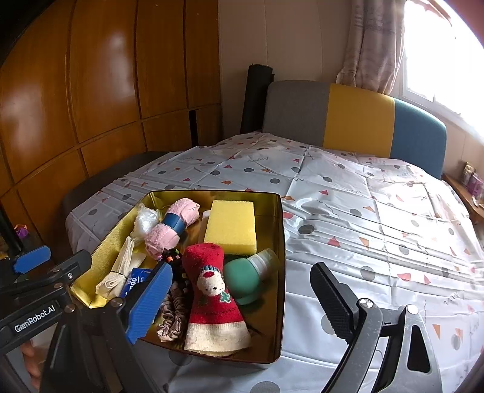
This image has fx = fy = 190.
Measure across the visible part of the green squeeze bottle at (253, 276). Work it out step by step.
Physical size ~ 5.1 cm
Edge pixels: (247, 257), (260, 296)
Size in pixels = sqrt((260 - 247)**2 + (296 - 257)**2) = 41 px
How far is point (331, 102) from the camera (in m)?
0.77
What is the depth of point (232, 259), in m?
0.24
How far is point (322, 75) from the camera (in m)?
0.88
